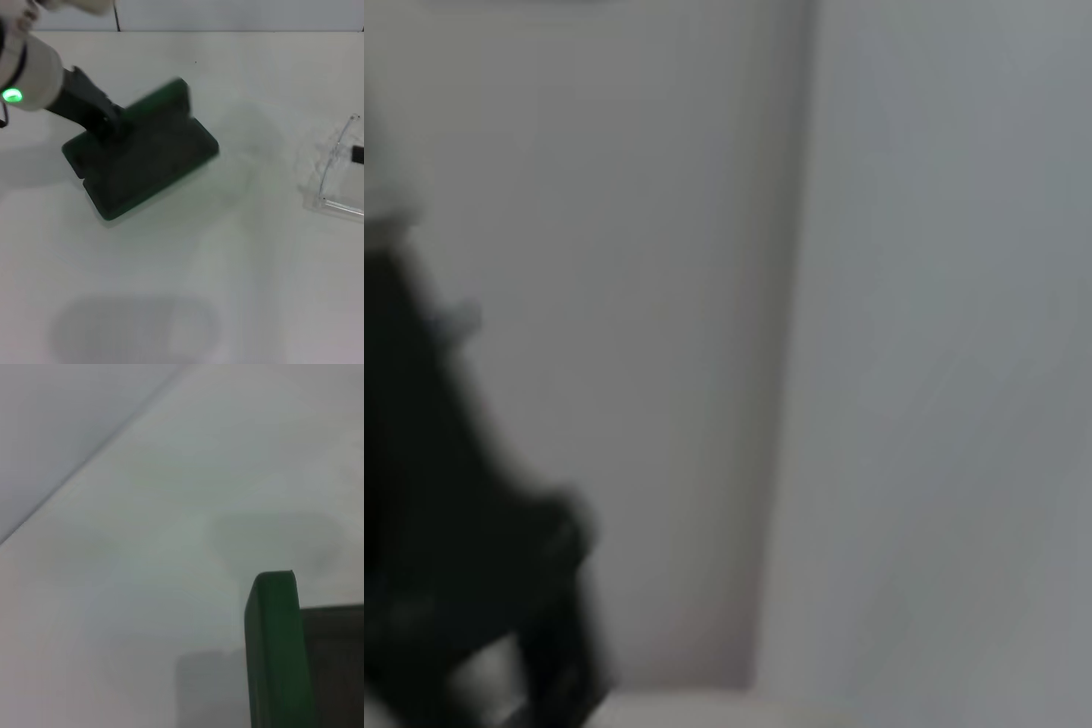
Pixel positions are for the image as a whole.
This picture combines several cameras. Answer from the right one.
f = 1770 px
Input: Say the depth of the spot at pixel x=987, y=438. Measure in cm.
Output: 78.4 cm
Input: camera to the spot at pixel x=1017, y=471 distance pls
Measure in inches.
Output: 30.2 in
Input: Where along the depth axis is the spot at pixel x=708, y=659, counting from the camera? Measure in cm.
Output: 98.7 cm
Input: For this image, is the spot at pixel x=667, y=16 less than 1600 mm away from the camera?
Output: yes
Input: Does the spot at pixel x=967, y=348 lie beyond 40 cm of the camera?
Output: yes
